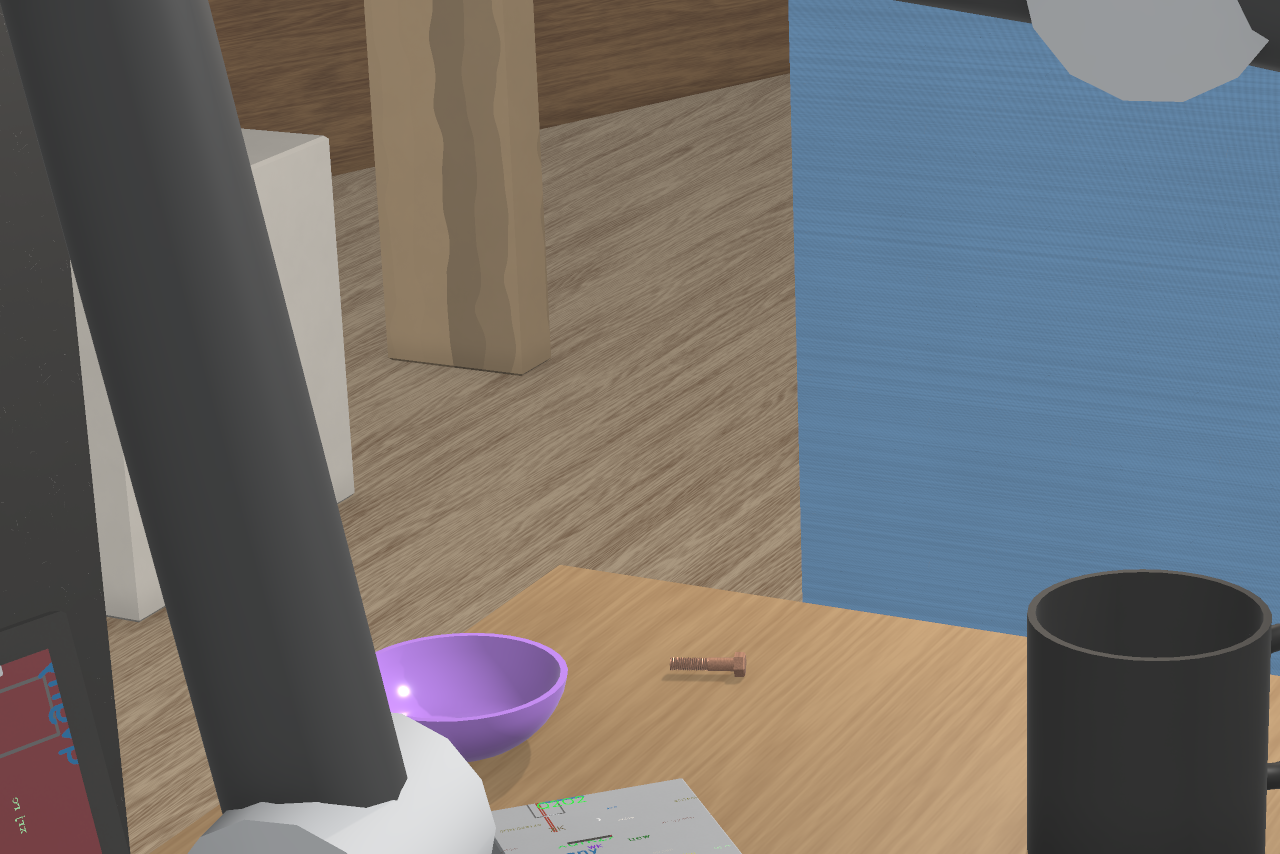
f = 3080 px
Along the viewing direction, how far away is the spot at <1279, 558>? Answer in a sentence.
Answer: Looking through the camera, the spot at <1279, 558> is about 161 centimeters away.
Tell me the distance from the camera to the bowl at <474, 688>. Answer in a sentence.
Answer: In camera coordinates, the bowl at <474, 688> has a depth of 130 centimeters.
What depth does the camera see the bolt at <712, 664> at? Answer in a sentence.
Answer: Relative to the camera, the bolt at <712, 664> sits at a depth of 132 centimeters.
